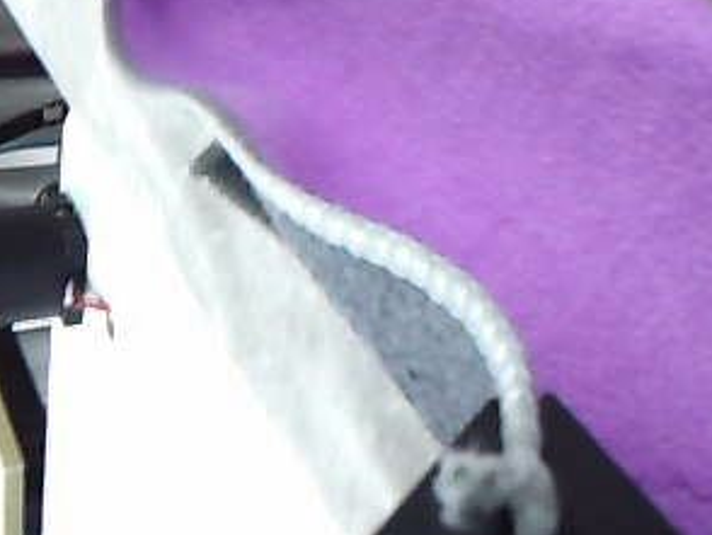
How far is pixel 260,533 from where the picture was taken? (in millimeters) 407 mm from the camera.
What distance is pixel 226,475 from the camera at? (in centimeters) Pixel 226,475 sits about 43.2 cm away.
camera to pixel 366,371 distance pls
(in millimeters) I'd estimate 313 mm.
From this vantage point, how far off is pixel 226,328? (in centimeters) It's roughly 41.1 cm from the lens.
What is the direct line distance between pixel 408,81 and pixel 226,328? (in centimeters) About 21.8 cm apart.
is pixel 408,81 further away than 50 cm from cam No.
